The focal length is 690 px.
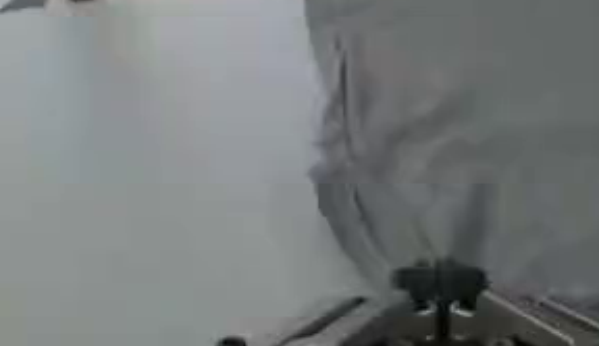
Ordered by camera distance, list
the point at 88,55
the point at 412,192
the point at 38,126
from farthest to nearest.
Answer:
1. the point at 88,55
2. the point at 38,126
3. the point at 412,192

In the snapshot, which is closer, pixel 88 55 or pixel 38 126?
pixel 38 126

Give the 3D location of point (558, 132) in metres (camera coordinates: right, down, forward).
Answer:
(0.126, -0.019, 0.319)

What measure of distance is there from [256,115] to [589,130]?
177mm

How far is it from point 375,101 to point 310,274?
0.14 metres

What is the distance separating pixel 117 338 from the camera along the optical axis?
0.818ft

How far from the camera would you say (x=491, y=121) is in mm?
338

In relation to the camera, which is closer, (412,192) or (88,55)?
(412,192)

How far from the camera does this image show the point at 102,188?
341 millimetres

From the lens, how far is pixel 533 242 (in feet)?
0.83

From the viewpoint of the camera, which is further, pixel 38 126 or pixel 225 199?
pixel 38 126

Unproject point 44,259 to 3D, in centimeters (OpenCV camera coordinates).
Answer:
(-10.1, 3.4, 29.7)

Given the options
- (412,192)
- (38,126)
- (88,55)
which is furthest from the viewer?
(88,55)

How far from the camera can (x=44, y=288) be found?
28.1 cm

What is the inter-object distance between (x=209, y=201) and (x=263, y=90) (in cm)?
11.6

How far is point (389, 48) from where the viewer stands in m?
0.44

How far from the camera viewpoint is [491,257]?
25.0 centimetres

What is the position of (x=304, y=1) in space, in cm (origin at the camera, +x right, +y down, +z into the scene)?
(0.5, -13.6, 54.0)

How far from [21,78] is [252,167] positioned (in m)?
0.23

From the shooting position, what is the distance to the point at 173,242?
0.29 m

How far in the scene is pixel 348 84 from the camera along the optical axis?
402mm

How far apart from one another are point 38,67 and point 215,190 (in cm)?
24.5

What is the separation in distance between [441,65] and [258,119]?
0.378 ft
